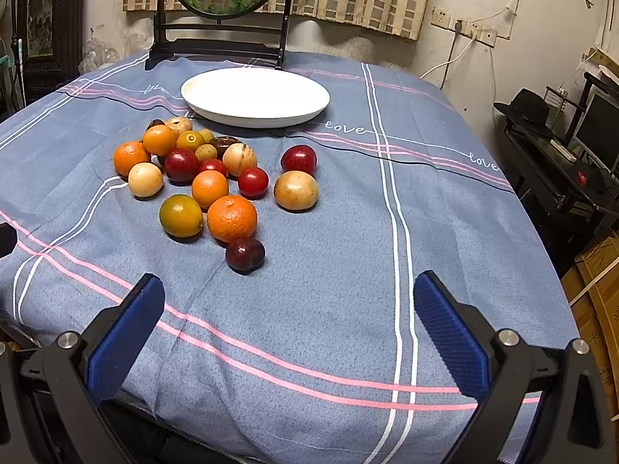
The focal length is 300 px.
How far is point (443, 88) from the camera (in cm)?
124.7
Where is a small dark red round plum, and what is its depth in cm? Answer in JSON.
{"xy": [300, 157], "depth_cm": 33.7}
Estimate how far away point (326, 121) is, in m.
0.49
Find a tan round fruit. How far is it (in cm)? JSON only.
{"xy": [295, 190], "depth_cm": 29.9}
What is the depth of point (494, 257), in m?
0.27
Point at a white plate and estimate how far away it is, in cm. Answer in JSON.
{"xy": [243, 98], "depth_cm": 52.8}
